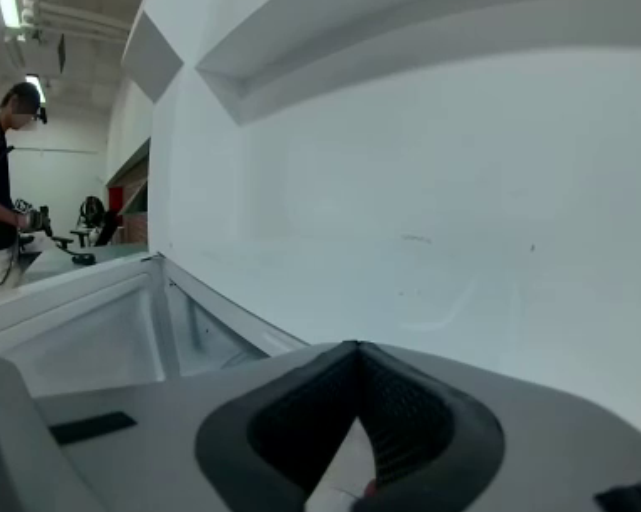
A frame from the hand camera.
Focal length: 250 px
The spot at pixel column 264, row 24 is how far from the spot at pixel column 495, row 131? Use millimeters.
Roughly 511 millimeters.
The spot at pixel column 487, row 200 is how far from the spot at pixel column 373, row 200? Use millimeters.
Roughly 193 millimeters.
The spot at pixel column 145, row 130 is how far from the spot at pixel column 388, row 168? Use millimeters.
Roughly 1422 millimeters.
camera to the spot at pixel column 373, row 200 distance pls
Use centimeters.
Around 43.1 centimeters.
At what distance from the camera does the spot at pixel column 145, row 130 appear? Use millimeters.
Close to 1170 millimeters.
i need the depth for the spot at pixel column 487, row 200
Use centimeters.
Approximately 30.1 centimeters.
